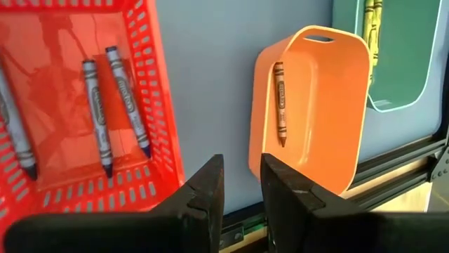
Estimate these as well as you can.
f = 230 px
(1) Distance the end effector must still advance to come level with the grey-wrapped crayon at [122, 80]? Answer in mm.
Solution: Moving straight along its axis, the tool tip reaches the level of the grey-wrapped crayon at [122, 80] after 77 mm.
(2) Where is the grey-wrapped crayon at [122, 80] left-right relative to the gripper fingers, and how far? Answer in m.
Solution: Measured left/right from the fingertips, the grey-wrapped crayon at [122, 80] sits 0.087 m left.
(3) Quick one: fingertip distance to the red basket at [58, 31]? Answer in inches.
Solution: Measured at the fingertips, my distance to the red basket at [58, 31] is 6.2 in.
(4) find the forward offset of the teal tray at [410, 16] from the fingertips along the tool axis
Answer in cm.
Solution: The approach depth from the fingertips to the teal tray at [410, 16] is about 19.3 cm.
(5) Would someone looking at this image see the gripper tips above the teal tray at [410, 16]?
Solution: No.
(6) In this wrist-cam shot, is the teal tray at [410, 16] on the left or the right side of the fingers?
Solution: The lateral correction needed for the teal tray at [410, 16] is to the right.
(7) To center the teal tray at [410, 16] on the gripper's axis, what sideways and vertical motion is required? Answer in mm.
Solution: Aligning the claw with the teal tray at [410, 16] in the tool frame takes 203 mm right and 83 mm up.
